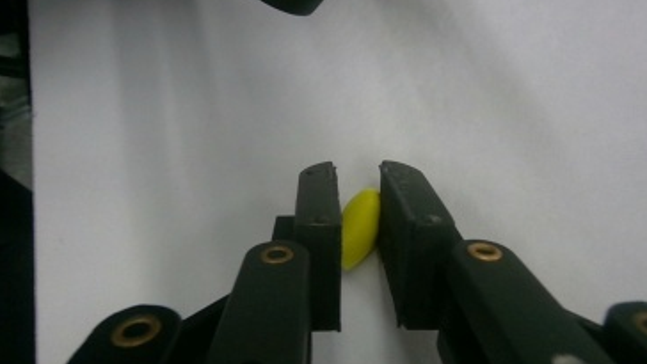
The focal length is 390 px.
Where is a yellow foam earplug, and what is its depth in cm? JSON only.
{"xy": [363, 208], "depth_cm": 9.6}
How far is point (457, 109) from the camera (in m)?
0.118
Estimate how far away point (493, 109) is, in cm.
11.6
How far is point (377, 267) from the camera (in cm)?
10.6
